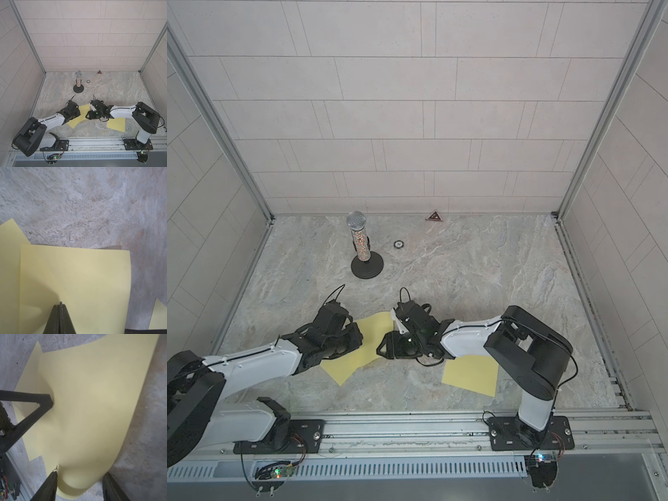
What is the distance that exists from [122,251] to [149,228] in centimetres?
9.2

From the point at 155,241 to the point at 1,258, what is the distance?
10.64 inches

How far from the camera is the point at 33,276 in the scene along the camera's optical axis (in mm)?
69

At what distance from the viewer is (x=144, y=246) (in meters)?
0.203

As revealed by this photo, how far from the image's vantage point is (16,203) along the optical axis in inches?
2.41

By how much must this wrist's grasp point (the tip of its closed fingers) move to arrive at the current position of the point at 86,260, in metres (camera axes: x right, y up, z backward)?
(0.026, 0.043, -0.019)

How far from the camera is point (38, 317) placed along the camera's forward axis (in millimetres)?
72

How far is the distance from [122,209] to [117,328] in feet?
0.540

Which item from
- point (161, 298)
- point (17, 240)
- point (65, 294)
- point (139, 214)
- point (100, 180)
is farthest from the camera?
point (161, 298)

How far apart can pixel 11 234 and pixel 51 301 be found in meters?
0.064

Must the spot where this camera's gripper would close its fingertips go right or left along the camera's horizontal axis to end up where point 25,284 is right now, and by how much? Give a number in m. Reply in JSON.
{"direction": "left", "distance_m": 0.022}

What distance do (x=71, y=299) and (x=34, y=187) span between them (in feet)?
0.337

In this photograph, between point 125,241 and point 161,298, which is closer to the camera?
point 125,241

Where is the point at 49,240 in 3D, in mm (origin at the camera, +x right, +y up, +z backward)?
(-31, 8, -79)

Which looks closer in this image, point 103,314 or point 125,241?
point 103,314

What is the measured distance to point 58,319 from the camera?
0.067 metres

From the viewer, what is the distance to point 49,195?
3.10 inches

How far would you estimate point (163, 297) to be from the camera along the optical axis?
28.1cm

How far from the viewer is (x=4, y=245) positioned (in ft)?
0.183

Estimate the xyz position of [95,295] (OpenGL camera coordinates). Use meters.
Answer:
(0.014, -0.052, -0.120)

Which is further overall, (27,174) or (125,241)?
(125,241)

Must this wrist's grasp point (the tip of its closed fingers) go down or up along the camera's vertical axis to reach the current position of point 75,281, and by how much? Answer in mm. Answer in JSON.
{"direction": "up", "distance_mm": 23}

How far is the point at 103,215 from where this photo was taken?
0.126m

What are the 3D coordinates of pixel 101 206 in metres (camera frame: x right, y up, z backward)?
(0.019, 0.050, -0.123)

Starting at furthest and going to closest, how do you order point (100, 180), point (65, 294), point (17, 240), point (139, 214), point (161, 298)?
point (161, 298)
point (139, 214)
point (100, 180)
point (65, 294)
point (17, 240)

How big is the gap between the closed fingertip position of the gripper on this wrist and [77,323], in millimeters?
30

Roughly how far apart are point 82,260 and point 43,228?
0.173 ft
